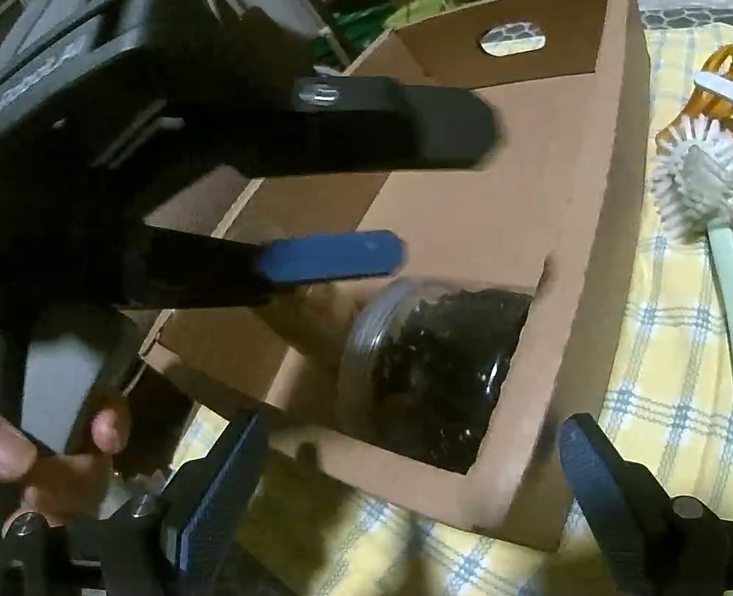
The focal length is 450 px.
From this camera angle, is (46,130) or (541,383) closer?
(46,130)

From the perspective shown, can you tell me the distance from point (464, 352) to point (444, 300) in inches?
1.01

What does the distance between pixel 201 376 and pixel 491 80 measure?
0.359 meters

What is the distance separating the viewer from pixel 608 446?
0.295ft

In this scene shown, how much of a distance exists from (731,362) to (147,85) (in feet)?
0.702

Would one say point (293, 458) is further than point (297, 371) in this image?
No

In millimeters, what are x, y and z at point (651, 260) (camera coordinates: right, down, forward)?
(147, -19, 199)

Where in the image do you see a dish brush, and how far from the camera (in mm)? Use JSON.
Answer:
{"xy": [707, 185], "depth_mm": 162}

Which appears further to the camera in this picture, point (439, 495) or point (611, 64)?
point (611, 64)

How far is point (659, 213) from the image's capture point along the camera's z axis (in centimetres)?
21.0

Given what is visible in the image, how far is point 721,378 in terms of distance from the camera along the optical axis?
14.4 centimetres

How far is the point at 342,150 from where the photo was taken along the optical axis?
86 mm

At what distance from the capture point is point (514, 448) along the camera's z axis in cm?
10.1

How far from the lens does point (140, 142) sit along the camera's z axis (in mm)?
78

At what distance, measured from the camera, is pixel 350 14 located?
1480mm

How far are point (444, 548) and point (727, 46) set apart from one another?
1.256 feet

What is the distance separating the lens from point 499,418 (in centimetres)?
10.8

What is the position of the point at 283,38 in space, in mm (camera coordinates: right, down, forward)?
(-183, -532, 811)
